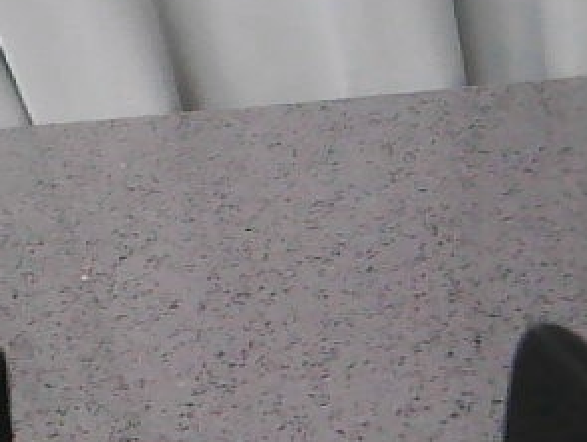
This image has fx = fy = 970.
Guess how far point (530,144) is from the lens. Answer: 49.0 cm or so.
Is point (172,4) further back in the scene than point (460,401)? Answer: Yes
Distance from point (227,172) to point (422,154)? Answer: The distance is about 10.3 cm.
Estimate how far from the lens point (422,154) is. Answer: I'd say 49.9 cm.
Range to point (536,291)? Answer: Depth: 41.0 cm.
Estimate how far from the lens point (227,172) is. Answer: The camera is 51.8 cm from point (227,172).
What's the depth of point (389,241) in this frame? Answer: Roughly 45.2 cm.
